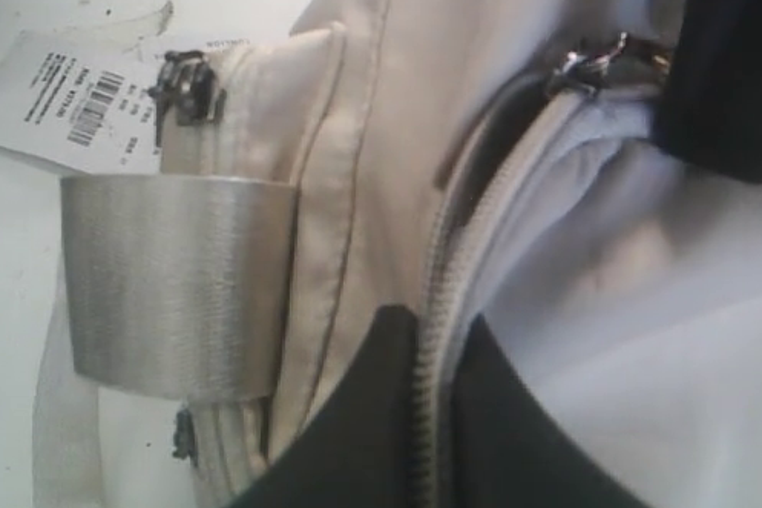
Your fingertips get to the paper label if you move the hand 132 mm left, 1 mm up and 173 mm forward.
